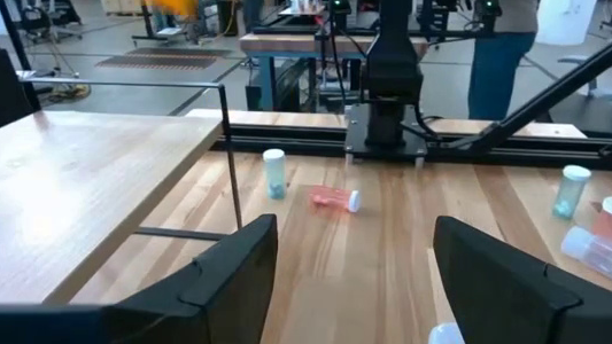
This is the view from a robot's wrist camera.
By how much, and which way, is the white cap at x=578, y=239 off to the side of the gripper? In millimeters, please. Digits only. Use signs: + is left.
-242

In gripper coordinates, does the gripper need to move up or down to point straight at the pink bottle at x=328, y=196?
down

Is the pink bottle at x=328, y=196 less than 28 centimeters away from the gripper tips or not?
No

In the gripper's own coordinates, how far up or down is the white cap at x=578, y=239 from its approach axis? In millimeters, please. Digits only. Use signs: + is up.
-140

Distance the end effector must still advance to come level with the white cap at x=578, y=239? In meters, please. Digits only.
0.234

